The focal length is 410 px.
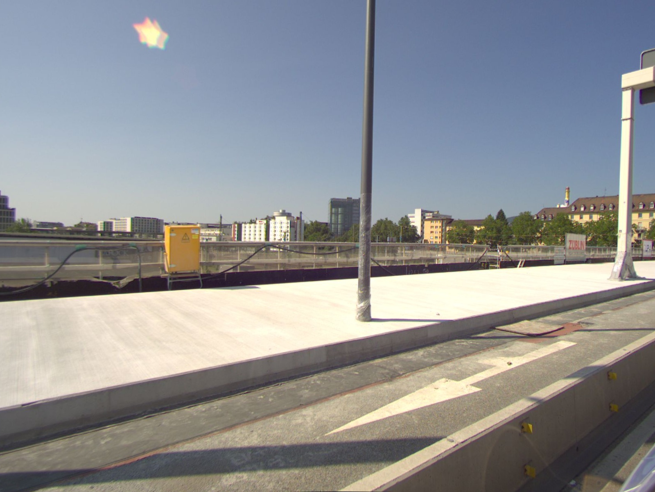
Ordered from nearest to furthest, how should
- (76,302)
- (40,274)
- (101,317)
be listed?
(101,317) < (76,302) < (40,274)

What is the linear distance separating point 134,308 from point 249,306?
6.36ft

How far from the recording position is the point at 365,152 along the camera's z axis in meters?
6.58

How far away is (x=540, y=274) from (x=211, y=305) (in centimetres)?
1297

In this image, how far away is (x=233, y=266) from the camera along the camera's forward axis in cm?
1093

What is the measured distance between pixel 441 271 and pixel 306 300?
8445 millimetres

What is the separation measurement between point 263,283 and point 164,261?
2.41 metres

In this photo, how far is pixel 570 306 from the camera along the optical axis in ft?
32.7

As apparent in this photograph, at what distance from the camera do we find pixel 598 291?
36.9ft

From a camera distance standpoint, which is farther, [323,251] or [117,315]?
[323,251]

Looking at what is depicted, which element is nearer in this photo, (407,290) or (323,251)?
(407,290)

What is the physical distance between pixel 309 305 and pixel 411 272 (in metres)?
8.57

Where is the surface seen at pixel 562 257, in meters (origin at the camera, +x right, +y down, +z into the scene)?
(14.25, 0.69, 24.15)

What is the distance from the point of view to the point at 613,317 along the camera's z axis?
810 centimetres

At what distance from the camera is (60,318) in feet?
20.4

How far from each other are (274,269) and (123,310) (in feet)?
16.9

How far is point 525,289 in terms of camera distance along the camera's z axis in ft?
36.1

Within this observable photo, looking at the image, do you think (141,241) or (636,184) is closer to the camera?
(141,241)

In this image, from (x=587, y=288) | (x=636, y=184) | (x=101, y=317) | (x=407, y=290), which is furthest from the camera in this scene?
(x=636, y=184)

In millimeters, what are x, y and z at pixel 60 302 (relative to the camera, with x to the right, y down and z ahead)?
(-4761, 970, 7465)

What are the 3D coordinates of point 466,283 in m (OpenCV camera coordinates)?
(4.14, 1.06, 11.98)

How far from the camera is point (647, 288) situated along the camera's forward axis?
46.5ft

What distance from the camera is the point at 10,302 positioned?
7.37 metres
